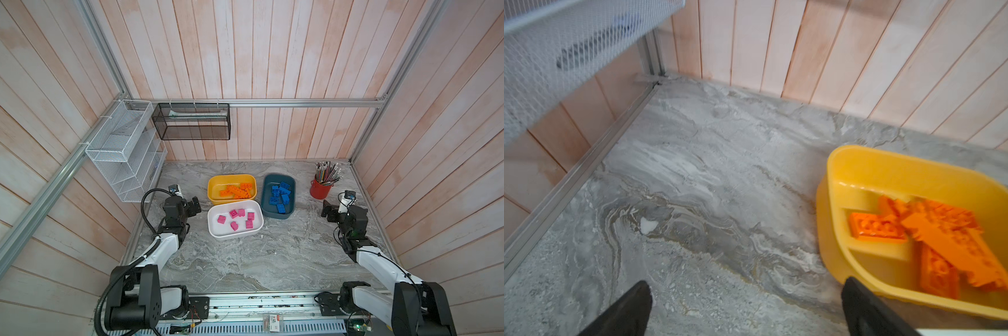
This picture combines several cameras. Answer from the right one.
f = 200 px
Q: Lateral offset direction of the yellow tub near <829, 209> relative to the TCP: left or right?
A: right
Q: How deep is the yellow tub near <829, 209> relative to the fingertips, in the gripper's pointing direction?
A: 104 mm
